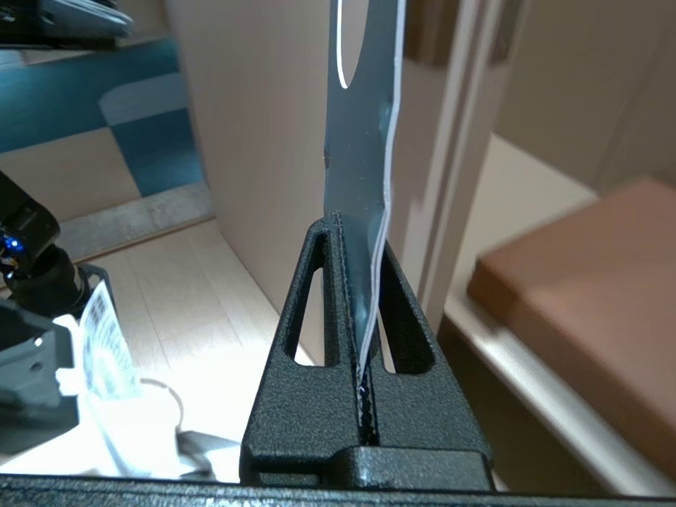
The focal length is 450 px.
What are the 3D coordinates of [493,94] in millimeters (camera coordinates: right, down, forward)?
(154, -160, 469)

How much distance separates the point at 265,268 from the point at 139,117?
144.3 cm

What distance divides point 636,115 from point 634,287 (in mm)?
404

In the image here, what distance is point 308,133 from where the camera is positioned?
0.74 m

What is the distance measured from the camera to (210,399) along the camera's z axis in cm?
111.1

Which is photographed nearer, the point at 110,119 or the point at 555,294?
the point at 555,294

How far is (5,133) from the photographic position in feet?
7.25

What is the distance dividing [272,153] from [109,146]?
1.49 metres

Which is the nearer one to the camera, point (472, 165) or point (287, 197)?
point (472, 165)

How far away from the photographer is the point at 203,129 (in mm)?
1297

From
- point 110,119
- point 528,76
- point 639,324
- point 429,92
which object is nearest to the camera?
point 429,92

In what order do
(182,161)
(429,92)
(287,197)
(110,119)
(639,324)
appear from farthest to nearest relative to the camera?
(110,119) > (182,161) > (287,197) > (639,324) > (429,92)

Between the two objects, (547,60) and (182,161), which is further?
(182,161)

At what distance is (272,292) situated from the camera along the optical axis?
1.26 m

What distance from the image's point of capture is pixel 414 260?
62.6 centimetres

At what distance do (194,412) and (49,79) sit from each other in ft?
8.37

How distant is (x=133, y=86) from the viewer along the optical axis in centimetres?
245.0

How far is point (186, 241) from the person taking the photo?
1.54m

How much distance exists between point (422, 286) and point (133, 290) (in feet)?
3.53

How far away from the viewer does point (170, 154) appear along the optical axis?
194.2 cm

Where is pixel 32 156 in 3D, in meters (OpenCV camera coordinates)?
(-1.442, -0.458, 2.027)

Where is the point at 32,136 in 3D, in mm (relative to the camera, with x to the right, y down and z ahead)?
(-1538, -587, 2161)

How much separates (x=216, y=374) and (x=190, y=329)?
180mm
